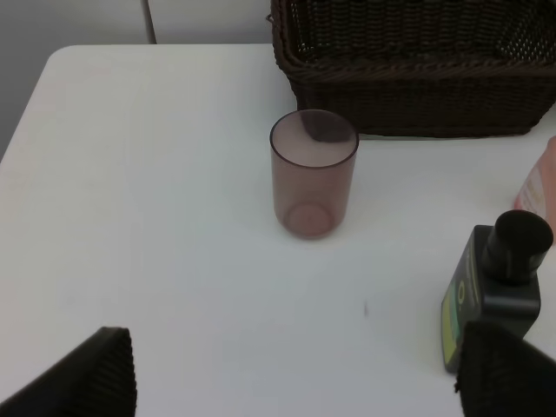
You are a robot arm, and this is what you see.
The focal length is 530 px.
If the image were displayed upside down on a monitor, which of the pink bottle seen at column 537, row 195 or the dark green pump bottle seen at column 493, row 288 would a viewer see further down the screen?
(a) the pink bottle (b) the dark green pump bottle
(a)
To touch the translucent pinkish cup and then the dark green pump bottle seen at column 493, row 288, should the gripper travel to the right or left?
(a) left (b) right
(b)
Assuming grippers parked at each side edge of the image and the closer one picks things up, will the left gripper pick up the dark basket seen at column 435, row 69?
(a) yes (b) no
(b)
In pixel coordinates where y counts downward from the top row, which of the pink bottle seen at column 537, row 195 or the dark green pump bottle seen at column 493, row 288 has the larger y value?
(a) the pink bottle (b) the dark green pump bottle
(b)
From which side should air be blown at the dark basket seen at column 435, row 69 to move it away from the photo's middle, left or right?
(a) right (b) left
(b)
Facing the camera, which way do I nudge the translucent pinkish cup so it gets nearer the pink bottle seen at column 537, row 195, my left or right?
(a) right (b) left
(b)
